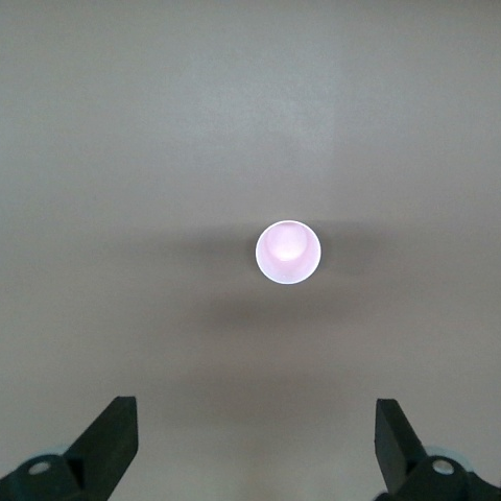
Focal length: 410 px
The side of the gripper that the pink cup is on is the right.
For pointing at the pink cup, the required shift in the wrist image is up.
